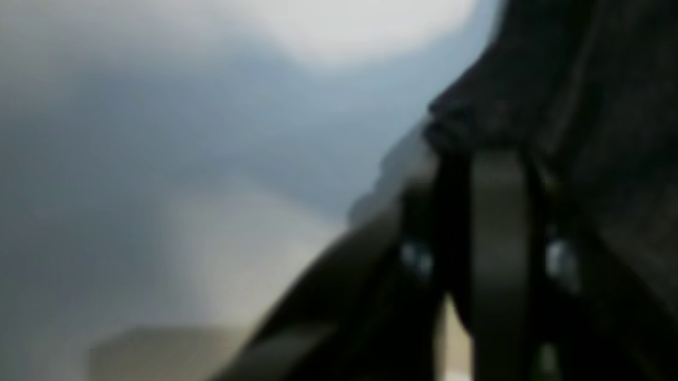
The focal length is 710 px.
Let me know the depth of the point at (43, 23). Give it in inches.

The depth is 7.9 inches.

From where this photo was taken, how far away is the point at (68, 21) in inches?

I'd say 7.8 inches.

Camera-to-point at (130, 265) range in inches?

I'd say 7.6 inches.

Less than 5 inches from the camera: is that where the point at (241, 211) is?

No.

